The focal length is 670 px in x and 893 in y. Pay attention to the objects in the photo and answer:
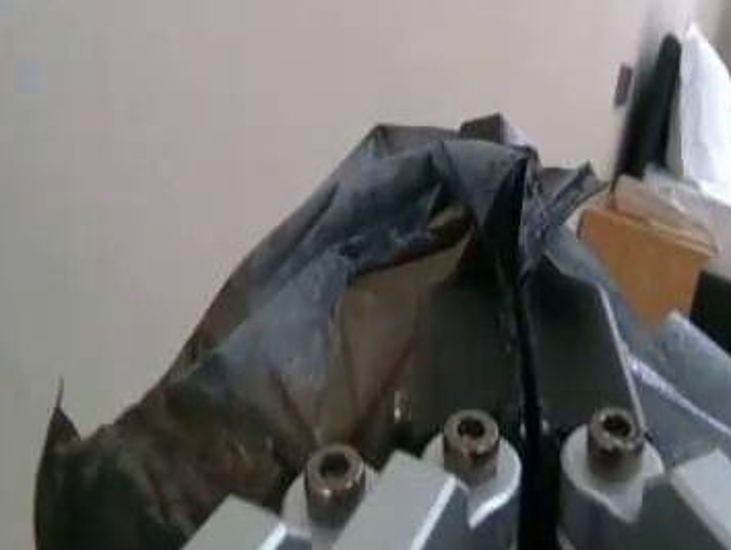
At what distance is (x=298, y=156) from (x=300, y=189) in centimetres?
2.2

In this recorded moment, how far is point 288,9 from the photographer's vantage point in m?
0.48

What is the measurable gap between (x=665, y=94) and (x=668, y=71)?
0.172 ft

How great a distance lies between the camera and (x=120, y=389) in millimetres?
436

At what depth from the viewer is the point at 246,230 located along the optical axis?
19.83 inches

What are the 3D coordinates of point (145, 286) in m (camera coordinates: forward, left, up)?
(0.433, 0.135, -0.005)

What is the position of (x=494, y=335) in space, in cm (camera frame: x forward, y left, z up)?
(10.8, -2.1, -0.7)

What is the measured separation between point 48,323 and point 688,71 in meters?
2.00

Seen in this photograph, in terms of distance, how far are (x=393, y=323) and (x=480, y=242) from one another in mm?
20

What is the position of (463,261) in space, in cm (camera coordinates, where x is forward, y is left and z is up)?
(11.9, -1.8, 0.2)

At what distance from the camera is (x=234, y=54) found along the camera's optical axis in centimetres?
44.6

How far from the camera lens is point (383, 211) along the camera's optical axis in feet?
0.42

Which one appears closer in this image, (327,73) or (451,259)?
(451,259)

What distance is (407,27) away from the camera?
2.069 ft

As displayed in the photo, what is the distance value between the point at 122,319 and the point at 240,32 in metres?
0.16

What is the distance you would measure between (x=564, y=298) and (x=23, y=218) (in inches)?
12.40

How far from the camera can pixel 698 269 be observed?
1668 millimetres

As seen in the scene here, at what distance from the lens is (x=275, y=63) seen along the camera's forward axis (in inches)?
19.06

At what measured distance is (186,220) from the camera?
0.45 m
